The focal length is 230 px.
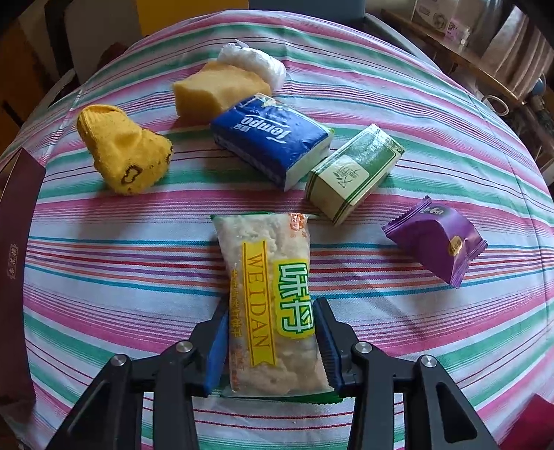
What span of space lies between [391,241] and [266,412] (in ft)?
0.439

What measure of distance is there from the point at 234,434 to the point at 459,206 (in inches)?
9.66

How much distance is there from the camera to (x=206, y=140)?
175mm

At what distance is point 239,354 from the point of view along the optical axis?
0.300 ft

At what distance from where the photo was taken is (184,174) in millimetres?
161

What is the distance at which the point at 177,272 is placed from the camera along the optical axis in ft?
0.425

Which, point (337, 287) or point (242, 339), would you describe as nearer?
point (242, 339)

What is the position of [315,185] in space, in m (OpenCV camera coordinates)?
(0.023, -0.024, 0.132)

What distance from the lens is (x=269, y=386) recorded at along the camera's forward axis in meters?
0.086

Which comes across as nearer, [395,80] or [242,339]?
[242,339]

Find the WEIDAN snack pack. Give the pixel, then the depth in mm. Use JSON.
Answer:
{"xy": [270, 301], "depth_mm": 100}

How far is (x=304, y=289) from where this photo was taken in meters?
0.102

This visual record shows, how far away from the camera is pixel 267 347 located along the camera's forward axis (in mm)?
92

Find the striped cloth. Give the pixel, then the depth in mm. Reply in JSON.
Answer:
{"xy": [127, 253], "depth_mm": 134}

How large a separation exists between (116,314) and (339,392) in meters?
0.142

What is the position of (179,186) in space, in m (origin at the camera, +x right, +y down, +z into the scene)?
(-0.072, -0.030, 0.156)

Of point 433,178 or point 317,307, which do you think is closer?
point 317,307

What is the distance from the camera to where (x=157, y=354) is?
107 mm

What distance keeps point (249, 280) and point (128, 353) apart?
9.9cm
